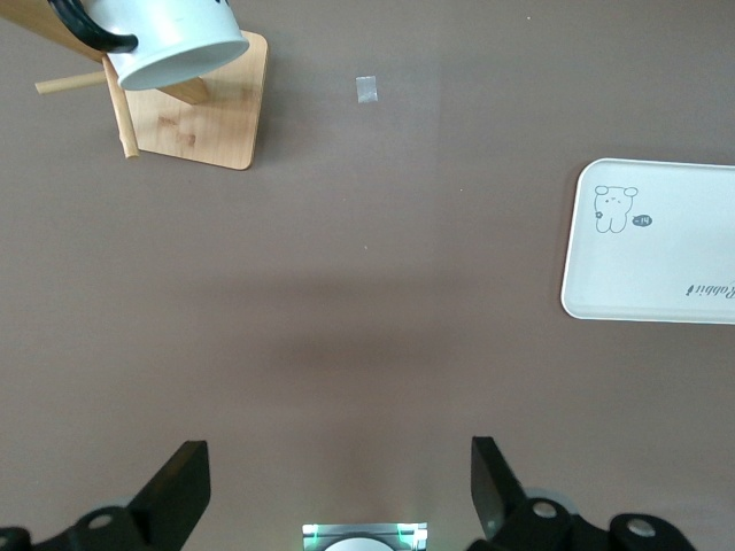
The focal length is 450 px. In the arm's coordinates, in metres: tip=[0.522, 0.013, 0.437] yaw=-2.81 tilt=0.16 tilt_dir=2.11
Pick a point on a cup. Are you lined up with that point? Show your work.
Cup: pixel (159, 43)
Spot straight below the gripper: (351, 247)
Offset right in the picture ≈ -0.111 m
Offset up in the picture ≈ 0.179 m
Picture right, in the arm's axes = (cos(yaw), sin(yaw)) = (cos(-2.81), sin(-2.81)) = (-0.946, -0.326)
Picture up, in the arm's axes = (-sin(yaw), cos(yaw)) = (0.326, -0.946)
Move = offset right × picture right + offset up × picture up = -0.111 × (-0.946, -0.326) + 0.179 × (0.326, -0.946) = (0.163, -0.133) m
New position = tip + move = (0.522, 0.013) + (0.163, -0.133) = (0.685, -0.120) m
Distance to move = √(0.163² + (-0.133)²) = 0.210 m
Lined up (within 0.02 m)? 0.210 ≥ 0.02, so no
